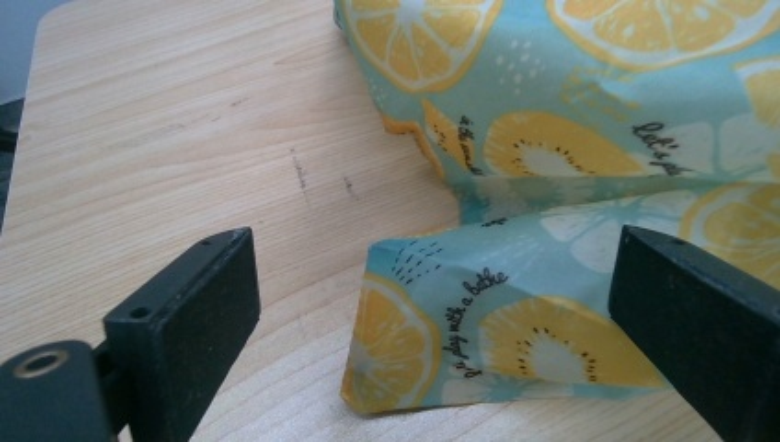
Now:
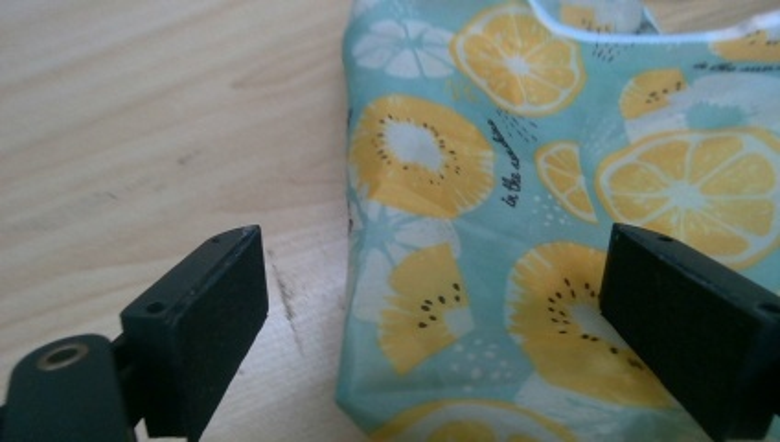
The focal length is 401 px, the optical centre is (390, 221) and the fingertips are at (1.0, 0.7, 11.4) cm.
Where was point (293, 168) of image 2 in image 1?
[313, 103]
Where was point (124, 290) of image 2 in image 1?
[182, 176]
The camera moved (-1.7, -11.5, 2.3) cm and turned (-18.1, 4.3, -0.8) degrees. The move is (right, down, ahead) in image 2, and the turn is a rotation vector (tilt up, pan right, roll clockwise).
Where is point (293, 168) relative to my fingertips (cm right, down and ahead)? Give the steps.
In image 1: (313, 103)
Lens distortion: small
With the camera's turn undone = (313, 103) rotated by (18.1, -4.3, 0.8) degrees = (268, -60)
Disparity in y = -60 - 168 = -228 px
Pixels from centre = -60 - 221 = -281 px
Depth = (focal length * move down - pixels from centre * move ahead) / disparity = (401 * (-11.5) - (-281) * 2.3) / (-228) = (-4611.5 - (-646.3)) / (-228) = -3965.2 / (-228) = 17.4 cm
Right of the camera = (x - centre x) * depth / focal length = (293 - 390) * 17.4 / 401 = -4.2 cm
Down from the camera = (y - centre y) * depth / focal length = (168 - 221) * 17.4 / 401 = -2.3 cm
From the fingertips = (right, down, depth) - fingertips = (-4.2, -2.3, 17.4) - (1.0, 0.7, 11.4) = (-5.2, -3.0, 6.0) cm
Between the fingers? no
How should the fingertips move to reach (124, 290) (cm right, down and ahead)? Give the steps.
In image 1: (182, 176)
Lens distortion: small
With the camera's turn undone = (182, 176) rotated by (18.1, -4.3, 0.8) degrees = (121, 29)
Disparity in y = 29 - 290 = -261 px
Pixels from centre = 29 - 221 = -192 px
Depth = (focal length * move down - pixels from centre * move ahead) / disparity = (401 * (-11.5) - (-192) * 2.3) / (-261) = (-4611.5 - (-441.6)) / (-261) = -4169.9 / (-261) = 16.0 cm
Right of the camera = (x - centre x) * depth / focal length = (124 - 390) * 16.0 / 401 = -10.6 cm
Down from the camera = (y - centre y) * depth / focal length = (290 - 221) * 16.0 / 401 = 2.8 cm
From the fingertips = (right, down, depth) - fingertips = (-10.6, 2.8, 16.0) - (1.0, 0.7, 11.4) = (-11.6, 2.1, 4.6) cm
Between the fingers? no
